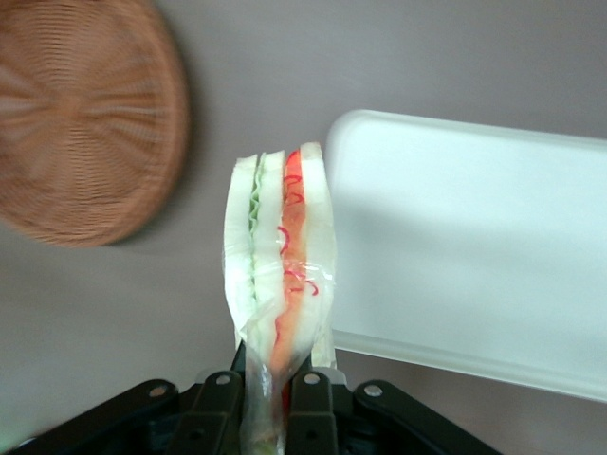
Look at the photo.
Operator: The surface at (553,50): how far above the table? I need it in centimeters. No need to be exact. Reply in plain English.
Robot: The surface at (553,50) is 0 cm above the table.
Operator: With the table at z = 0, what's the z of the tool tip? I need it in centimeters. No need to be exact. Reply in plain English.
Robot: To bring its tips level with the table, the hand must descend 25 cm.
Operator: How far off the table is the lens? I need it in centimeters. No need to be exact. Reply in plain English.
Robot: The camera is 39 cm above the table.
